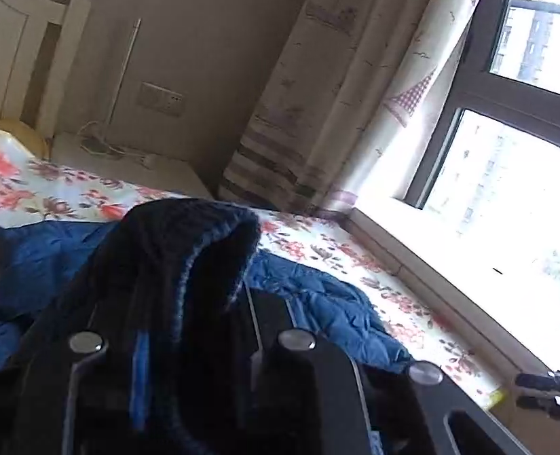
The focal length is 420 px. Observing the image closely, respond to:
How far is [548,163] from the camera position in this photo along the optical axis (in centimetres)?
100.9

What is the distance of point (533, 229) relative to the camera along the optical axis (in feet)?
3.395

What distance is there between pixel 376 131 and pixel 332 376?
0.882m

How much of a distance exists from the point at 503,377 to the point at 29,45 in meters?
1.420

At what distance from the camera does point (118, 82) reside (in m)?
1.192

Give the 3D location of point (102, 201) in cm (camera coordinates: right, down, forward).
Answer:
(-28.4, -3.8, 63.1)

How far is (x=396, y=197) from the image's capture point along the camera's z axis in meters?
1.331

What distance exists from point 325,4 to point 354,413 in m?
1.291

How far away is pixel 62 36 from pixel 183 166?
583 millimetres

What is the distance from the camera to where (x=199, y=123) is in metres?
1.403

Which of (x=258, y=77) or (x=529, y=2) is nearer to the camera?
(x=529, y=2)

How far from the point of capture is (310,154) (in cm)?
112.5

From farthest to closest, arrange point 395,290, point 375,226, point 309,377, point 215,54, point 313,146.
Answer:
point 215,54
point 313,146
point 375,226
point 395,290
point 309,377

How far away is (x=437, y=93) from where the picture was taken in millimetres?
1206

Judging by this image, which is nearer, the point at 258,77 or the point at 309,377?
the point at 309,377

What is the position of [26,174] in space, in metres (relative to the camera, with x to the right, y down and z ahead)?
(-0.396, -0.074, 0.570)

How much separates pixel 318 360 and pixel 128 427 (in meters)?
0.037

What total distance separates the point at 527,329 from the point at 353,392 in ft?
2.572

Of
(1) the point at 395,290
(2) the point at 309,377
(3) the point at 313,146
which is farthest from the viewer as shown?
(3) the point at 313,146

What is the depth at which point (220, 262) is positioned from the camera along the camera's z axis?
0.344ft

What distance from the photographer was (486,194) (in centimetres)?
117.0

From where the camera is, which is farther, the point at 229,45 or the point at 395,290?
the point at 229,45

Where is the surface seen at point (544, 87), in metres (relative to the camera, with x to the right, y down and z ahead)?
(0.768, -0.337, 0.961)
